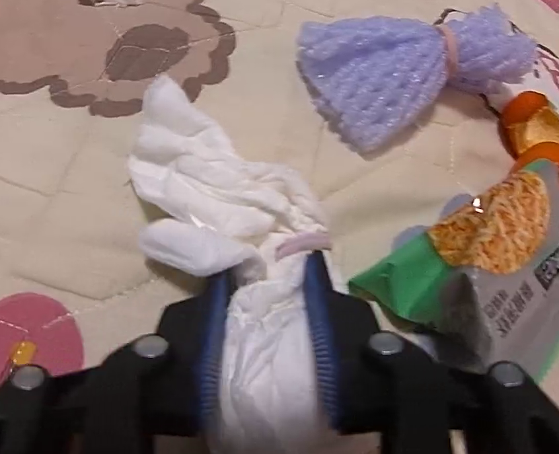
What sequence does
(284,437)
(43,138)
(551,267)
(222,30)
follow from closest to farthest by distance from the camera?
(284,437) → (551,267) → (43,138) → (222,30)

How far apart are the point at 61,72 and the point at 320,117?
116 mm

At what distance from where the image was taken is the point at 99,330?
0.11 metres

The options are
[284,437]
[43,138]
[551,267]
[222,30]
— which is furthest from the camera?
[222,30]

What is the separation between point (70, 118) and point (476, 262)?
0.496 ft

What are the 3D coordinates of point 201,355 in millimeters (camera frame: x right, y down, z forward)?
(-16, 27, 81)

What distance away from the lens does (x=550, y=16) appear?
0.932ft

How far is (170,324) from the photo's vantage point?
0.296ft

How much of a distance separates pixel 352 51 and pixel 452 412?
143 mm

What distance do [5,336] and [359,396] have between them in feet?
0.33

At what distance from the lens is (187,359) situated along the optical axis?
80mm

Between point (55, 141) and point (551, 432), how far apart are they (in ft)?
0.56

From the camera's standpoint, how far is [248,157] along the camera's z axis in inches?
5.91

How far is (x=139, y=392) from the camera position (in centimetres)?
6.7

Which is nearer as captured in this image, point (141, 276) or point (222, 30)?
point (141, 276)

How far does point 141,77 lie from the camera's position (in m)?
0.16

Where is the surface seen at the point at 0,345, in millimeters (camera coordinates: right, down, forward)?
(-82, 39, 97)

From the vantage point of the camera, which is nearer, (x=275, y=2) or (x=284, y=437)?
(x=284, y=437)

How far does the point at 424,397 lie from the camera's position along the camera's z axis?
6.7cm

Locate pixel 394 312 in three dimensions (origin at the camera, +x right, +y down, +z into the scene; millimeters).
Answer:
(38, 29, 130)

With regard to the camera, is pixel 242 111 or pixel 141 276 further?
pixel 242 111

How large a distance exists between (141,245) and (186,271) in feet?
0.06

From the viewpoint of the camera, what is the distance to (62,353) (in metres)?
0.10
